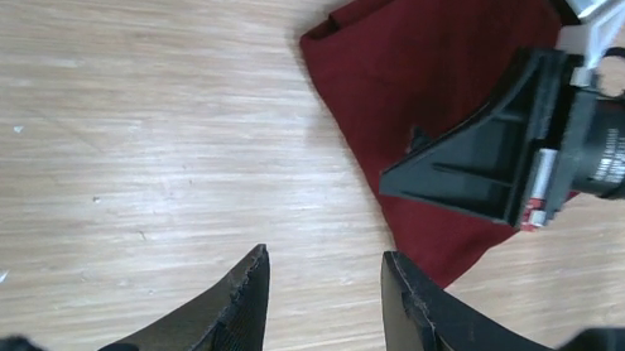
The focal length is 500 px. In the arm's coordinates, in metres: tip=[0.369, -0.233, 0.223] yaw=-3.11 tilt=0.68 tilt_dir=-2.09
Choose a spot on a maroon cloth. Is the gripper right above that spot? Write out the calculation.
Maroon cloth: at (409, 57)
Spot straight below the gripper: (210, 140)
Offset right in the image ≈ 0.146 m
Offset up in the image ≈ 0.051 m
Image right, in the arm's axes = (cos(yaw), sin(yaw)) = (cos(-3.11), sin(-3.11)) = (-1.000, -0.032)
Image up, in the arm's axes = (-sin(yaw), cos(yaw)) = (0.032, -1.000)
Move = offset right × image right + offset up × image up = 0.146 × (-1.000, -0.032) + 0.051 × (0.032, -1.000) = (-0.144, -0.056) m
Goal = tip + move = (0.369, -0.233) + (-0.144, -0.056) = (0.225, -0.289) m
Distance to move = √((-0.144)² + (-0.056)²) = 0.155 m
Lined up (within 0.02 m)? 0.155 ≥ 0.02, so no
